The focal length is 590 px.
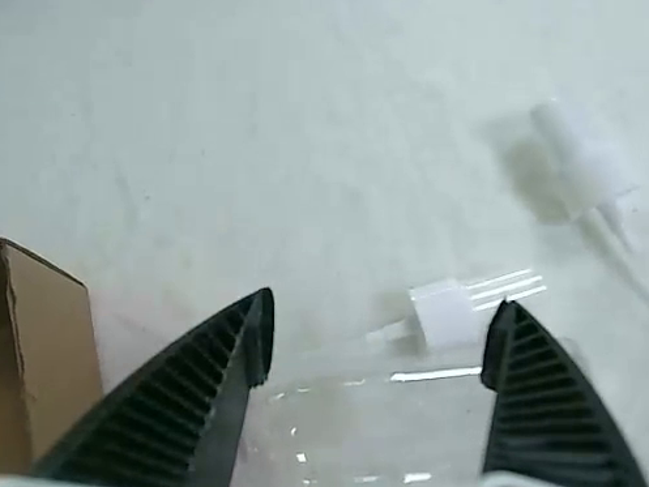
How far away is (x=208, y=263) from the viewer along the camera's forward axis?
0.228 m

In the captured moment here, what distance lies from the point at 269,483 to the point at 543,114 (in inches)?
6.45

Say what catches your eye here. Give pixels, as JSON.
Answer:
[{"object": "clear bottle", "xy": [405, 458]}]

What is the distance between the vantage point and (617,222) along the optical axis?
0.212 meters

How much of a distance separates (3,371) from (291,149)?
0.140 m

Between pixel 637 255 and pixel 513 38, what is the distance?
0.104 m

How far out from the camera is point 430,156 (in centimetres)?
23.4

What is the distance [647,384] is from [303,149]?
149 mm

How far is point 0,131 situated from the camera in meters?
0.267

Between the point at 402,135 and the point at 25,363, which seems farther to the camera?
the point at 402,135

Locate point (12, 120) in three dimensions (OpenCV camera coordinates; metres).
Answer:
(-0.143, -0.056, 0.269)

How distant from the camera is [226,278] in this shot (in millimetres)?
225

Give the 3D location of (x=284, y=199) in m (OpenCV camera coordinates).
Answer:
(-0.016, -0.018, 0.235)

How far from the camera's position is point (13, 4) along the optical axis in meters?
0.298

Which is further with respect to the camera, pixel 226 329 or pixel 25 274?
pixel 25 274

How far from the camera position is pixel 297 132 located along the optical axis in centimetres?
24.6

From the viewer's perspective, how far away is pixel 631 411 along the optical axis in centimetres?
18.8

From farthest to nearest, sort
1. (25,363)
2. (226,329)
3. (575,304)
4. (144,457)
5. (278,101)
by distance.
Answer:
(278,101) → (575,304) → (25,363) → (226,329) → (144,457)
